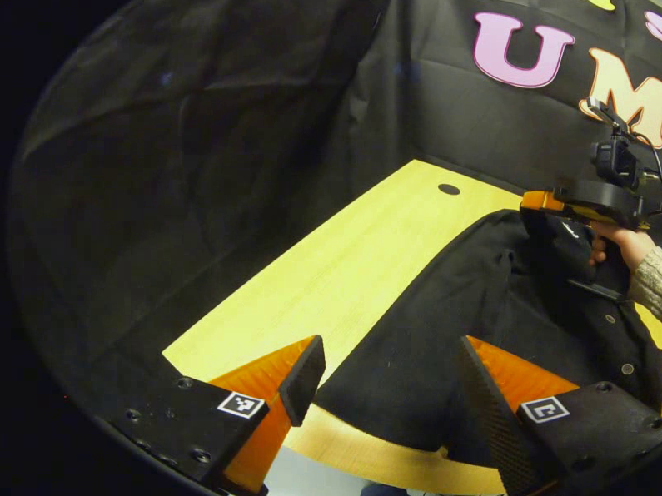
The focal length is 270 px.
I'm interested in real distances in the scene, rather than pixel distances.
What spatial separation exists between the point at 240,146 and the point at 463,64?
0.687m

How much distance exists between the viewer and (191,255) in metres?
0.452

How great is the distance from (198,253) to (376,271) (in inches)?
13.74

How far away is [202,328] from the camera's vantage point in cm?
24.8

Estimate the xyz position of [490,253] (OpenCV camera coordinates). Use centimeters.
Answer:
(22.2, 1.2, 32.1)

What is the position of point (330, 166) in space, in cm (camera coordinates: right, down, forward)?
(-1.1, -29.0, 79.8)

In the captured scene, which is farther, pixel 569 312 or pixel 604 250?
pixel 569 312

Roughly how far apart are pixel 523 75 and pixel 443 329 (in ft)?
2.639

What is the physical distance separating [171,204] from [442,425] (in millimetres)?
479

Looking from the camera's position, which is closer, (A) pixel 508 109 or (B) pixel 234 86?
(B) pixel 234 86

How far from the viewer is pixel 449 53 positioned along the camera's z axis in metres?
0.535

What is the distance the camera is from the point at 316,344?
0.134 metres

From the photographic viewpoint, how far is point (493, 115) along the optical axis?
0.571 metres

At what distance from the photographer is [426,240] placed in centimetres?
37.1

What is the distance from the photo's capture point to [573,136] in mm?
450

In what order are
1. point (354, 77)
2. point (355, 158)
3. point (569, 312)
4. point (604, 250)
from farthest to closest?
point (355, 158) → point (354, 77) → point (569, 312) → point (604, 250)

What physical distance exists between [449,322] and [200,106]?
1.616 ft

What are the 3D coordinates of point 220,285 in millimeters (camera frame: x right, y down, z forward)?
(-250, 94, 548)

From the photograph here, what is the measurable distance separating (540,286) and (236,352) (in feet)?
1.224

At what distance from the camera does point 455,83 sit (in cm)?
58.4

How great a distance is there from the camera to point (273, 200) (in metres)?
0.626

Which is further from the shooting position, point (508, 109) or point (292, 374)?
point (508, 109)

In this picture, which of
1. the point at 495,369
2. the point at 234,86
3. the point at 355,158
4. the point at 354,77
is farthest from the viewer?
the point at 355,158
